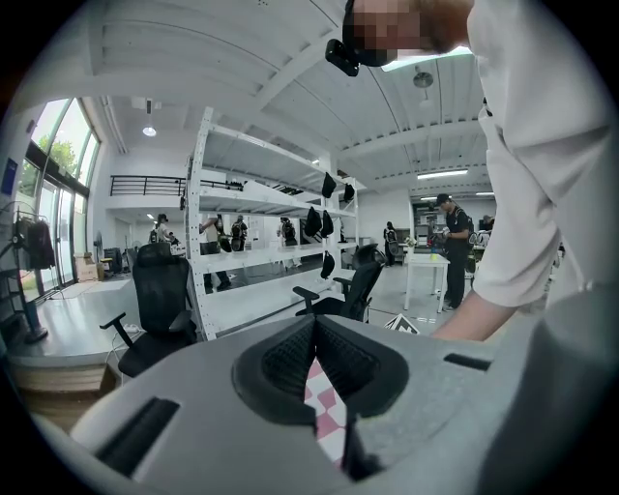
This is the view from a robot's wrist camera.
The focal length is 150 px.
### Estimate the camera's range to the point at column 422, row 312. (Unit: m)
Maybe 1.70 meters.

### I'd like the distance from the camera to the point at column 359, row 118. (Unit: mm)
Roughly 1680 millimeters.

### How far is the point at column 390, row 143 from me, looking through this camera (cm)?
I'd estimate 203 centimeters.

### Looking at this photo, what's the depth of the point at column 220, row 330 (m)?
Close to 0.70 meters.

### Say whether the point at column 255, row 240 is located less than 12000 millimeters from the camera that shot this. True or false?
True

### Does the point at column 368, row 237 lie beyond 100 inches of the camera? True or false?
True

